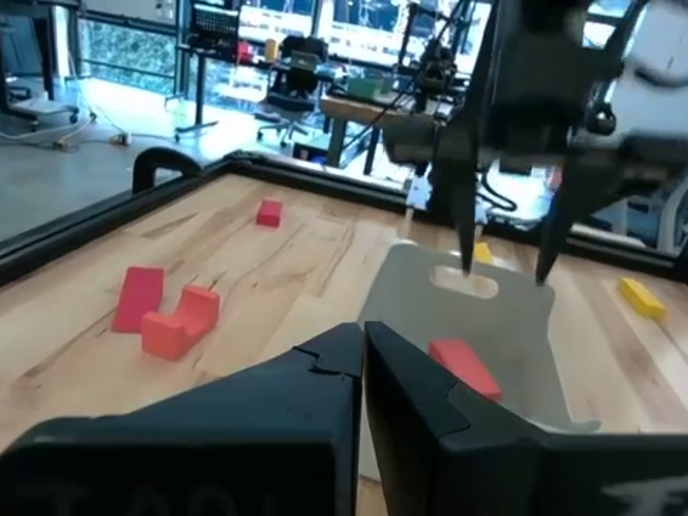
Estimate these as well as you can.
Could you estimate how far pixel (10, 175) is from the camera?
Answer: 2.71 meters
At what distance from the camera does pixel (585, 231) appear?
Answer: 0.78 meters
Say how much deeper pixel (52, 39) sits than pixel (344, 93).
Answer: 1.82 meters
